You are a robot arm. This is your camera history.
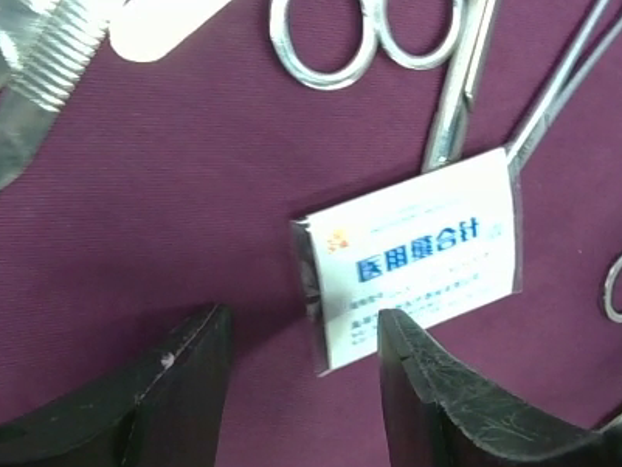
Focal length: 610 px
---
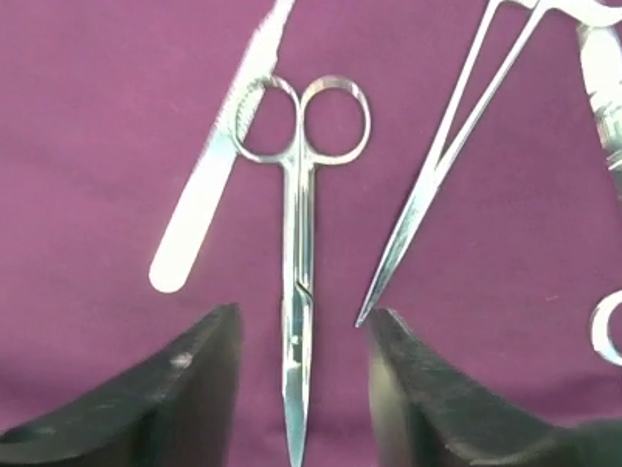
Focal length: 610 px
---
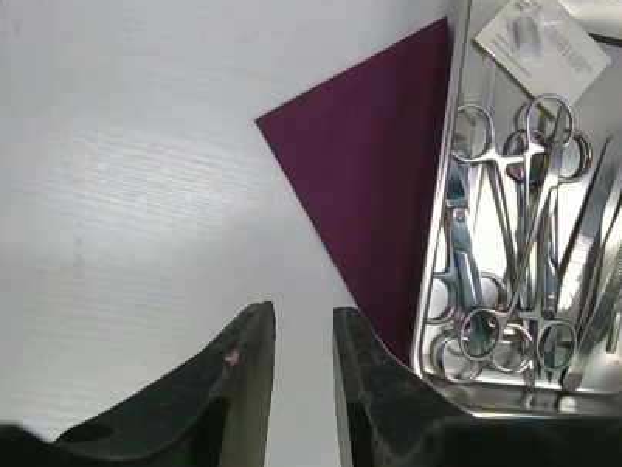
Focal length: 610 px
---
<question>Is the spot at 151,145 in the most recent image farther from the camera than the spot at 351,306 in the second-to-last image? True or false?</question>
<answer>true</answer>
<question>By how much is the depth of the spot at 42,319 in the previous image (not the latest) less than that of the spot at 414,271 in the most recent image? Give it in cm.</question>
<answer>10.2cm</answer>
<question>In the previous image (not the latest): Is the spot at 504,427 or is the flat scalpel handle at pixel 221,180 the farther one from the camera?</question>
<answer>the flat scalpel handle at pixel 221,180</answer>
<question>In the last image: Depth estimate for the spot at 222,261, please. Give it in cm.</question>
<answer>approximately 31.2cm</answer>
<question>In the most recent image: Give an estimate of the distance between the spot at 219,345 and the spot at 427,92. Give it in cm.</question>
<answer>approximately 24.2cm</answer>
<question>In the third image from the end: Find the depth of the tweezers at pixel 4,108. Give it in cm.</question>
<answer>approximately 11.6cm</answer>
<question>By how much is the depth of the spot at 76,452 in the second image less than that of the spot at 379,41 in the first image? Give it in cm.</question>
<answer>8.4cm</answer>
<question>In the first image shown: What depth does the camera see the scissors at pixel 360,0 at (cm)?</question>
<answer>approximately 14.1cm</answer>
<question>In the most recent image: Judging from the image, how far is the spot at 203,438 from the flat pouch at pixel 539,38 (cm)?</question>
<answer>approximately 30.8cm</answer>
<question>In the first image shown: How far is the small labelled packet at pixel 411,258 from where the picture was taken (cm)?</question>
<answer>approximately 16.6cm</answer>
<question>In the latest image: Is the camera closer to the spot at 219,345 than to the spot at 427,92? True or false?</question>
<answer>true</answer>
